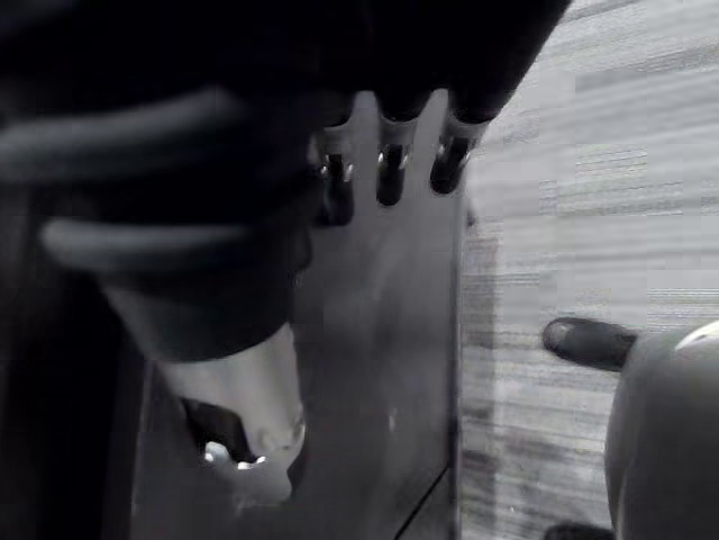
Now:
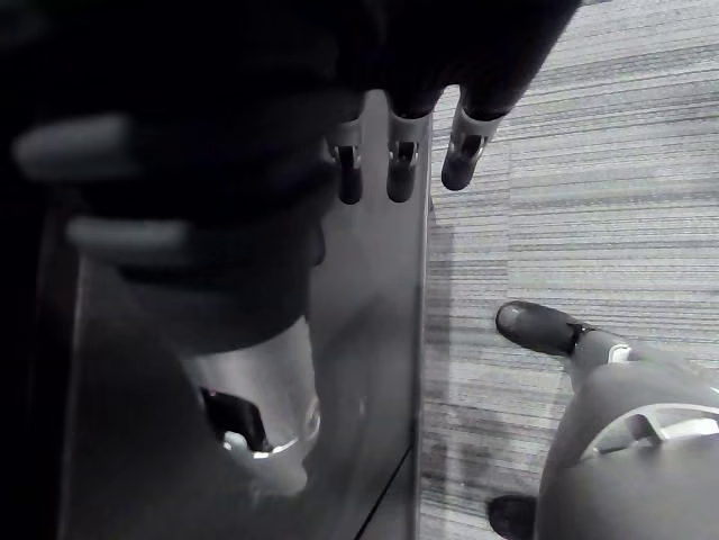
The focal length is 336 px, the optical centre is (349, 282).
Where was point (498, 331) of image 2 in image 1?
[545, 348]
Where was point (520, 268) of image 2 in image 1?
[571, 280]
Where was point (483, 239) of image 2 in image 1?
[529, 250]
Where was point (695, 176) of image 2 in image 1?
out of view
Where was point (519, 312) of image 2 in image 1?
[569, 328]
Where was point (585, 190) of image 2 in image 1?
[643, 195]
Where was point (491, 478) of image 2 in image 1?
[543, 505]
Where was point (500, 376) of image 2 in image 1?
[550, 395]
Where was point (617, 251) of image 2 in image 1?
[682, 261]
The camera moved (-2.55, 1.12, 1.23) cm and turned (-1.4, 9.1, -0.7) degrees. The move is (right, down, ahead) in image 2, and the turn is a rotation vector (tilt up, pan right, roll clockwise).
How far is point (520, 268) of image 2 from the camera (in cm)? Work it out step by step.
In image 1: (571, 280)
Lens distortion: small
Without the rotation = (571, 280) rotated by (1.4, -9.1, 0.7) degrees = (501, 274)
Parallax in x = 501 - 520 = -19 px
Pixels from centre = 501 - 349 = 152 px
Depth = (focal length × move right - pixels from centre × move ahead) / parallax = (336 × (-2.55) - 152 × 1.23) / (-19) = (-856.8 - 186.96) / (-19) = -1043.76 / (-19) = 54.9 cm
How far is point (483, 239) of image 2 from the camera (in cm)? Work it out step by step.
In image 1: (529, 250)
Lens distortion: small
Without the rotation = (529, 250) rotated by (1.4, -9.1, 0.7) degrees = (466, 246)
Parallax in x = 466 - 483 = -17 px
Pixels from centre = 466 - 349 = 117 px
Depth = (focal length × move right - pixels from centre × move ahead) / parallax = (336 × (-2.55) - 117 × 1.23) / (-17) = (-856.8 - 143.91) / (-17) = -1000.71 / (-17) = 58.9 cm
